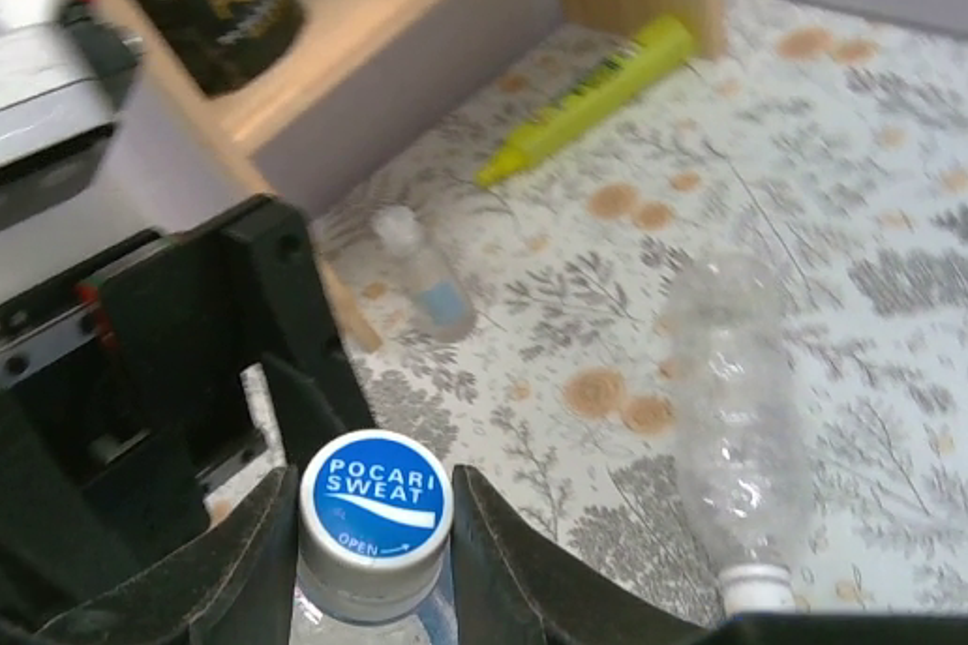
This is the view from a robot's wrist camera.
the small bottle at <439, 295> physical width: 3.4 centimetres
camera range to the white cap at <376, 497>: 13.5 centimetres
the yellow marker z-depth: 61.6 centimetres
